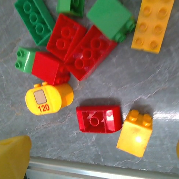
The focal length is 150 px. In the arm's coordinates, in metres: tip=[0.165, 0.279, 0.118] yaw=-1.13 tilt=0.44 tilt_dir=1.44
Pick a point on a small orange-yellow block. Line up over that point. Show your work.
Small orange-yellow block: at (135, 132)
Spot straight below the gripper: (134, 99)
Offset right in the image ~ 0.009 m
Offset up in the image ~ -0.028 m
Image right, in the arm's axes = (cos(yaw), sin(yaw)) = (cos(-1.13), sin(-1.13)) = (0.427, -0.904)
Image up, in the arm's axes = (-sin(yaw), cos(yaw)) = (0.904, 0.427)
Move = offset right * image right + offset up * image up = 0.009 * (0.427, -0.904) + (-0.028) * (0.904, 0.427) = (-0.021, -0.020) m
New position = tip + move = (0.165, 0.279) + (-0.021, -0.020) = (0.144, 0.259) m
Distance to move = sqrt((-0.021)**2 + (-0.020)**2) = 0.029 m
Already lined up (within 0.02 m)? 0.029 >= 0.02, so no
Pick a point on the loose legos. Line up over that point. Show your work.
Loose legos: at (80, 56)
Spot straight below the gripper: (134, 99)
Offset right in the image ~ -0.065 m
Offset up in the image ~ 0.055 m
Image right, in the arm's axes = (cos(yaw), sin(yaw)) = (cos(-1.13), sin(-1.13)) = (0.427, -0.904)
Image up, in the arm's axes = (-sin(yaw), cos(yaw)) = (0.904, 0.427)
Move = offset right * image right + offset up * image up = -0.065 * (0.427, -0.904) + 0.055 * (0.904, 0.427) = (0.022, 0.082) m
New position = tip + move = (0.165, 0.279) + (0.022, 0.082) = (0.187, 0.361) m
Distance to move = sqrt(0.022**2 + 0.082**2) = 0.085 m
Already lined up (within 0.02 m)? 0.085 >= 0.02, so no
